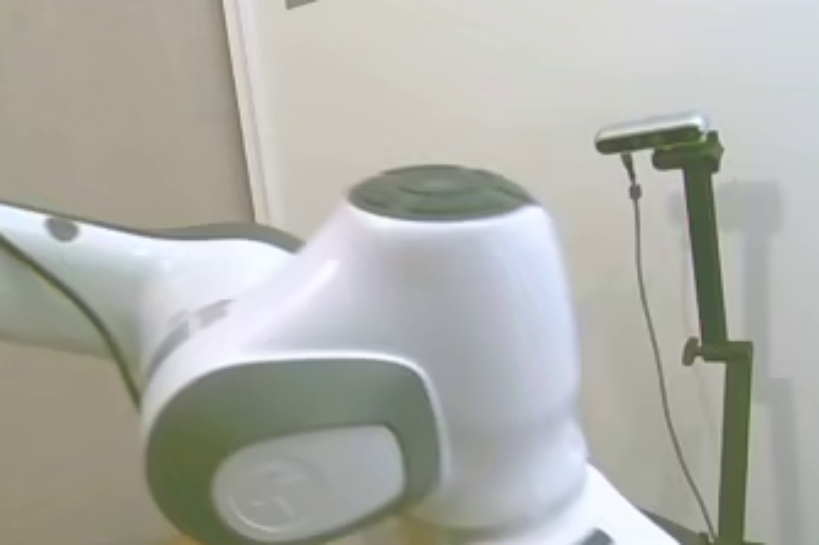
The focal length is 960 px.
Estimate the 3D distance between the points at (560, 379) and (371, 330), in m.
0.075
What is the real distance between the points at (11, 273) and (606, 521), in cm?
27.4
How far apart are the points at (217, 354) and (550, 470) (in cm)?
13.9
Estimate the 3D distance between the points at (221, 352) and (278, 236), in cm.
11.7
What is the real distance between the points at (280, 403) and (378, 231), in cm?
7.0
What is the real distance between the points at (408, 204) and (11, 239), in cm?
17.7
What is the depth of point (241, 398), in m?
0.336
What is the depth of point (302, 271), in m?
0.359
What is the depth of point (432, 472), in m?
0.355
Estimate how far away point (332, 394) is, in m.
0.336
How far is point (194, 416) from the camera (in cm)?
34.1
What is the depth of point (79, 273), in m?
0.423
